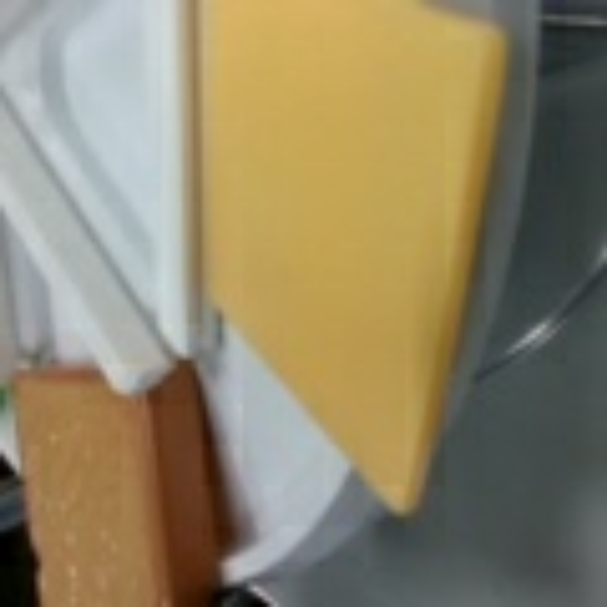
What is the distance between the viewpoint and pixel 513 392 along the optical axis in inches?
8.55

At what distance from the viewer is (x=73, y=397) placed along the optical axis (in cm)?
18.7

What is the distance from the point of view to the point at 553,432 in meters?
0.211

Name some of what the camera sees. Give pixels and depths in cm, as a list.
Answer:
- toast (103,493): 17.9 cm
- cheese (341,230): 10.3 cm

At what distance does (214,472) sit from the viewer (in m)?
0.172

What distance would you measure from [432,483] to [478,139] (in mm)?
189

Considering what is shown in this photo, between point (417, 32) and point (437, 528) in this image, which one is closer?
point (417, 32)

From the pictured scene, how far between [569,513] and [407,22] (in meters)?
0.166

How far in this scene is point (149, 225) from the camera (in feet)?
0.520

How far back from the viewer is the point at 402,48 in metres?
0.085

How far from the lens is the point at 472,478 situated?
0.781 feet

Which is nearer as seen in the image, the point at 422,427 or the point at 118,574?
the point at 422,427

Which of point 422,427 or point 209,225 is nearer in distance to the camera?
point 422,427

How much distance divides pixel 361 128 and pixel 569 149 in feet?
0.301

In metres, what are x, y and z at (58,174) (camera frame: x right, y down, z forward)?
(-0.060, -0.034, 0.171)

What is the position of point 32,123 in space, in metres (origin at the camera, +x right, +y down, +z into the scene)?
(-0.066, -0.046, 0.174)

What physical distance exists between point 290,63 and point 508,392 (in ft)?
0.451

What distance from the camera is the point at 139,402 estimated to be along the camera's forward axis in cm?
16.2
